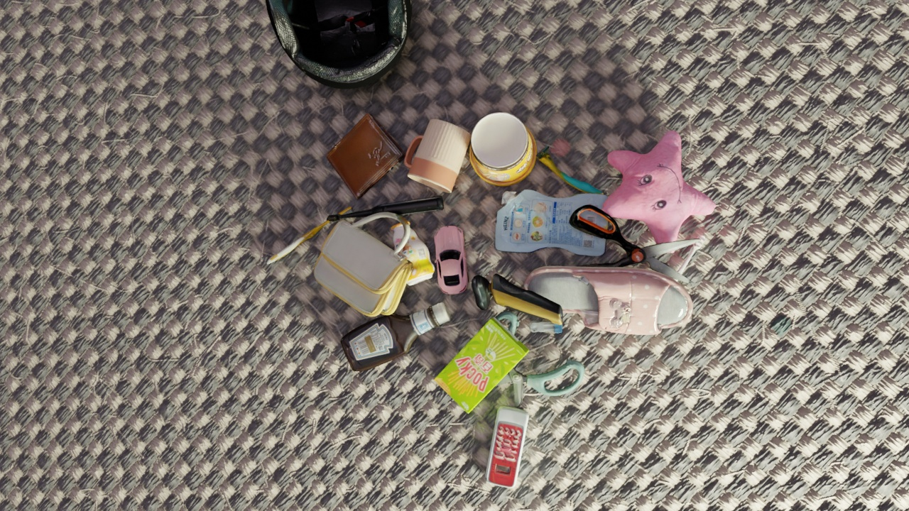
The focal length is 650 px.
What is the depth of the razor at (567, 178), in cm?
112.4
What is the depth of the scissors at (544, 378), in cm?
111.6
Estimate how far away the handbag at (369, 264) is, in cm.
111.9
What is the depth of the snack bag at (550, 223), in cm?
112.0
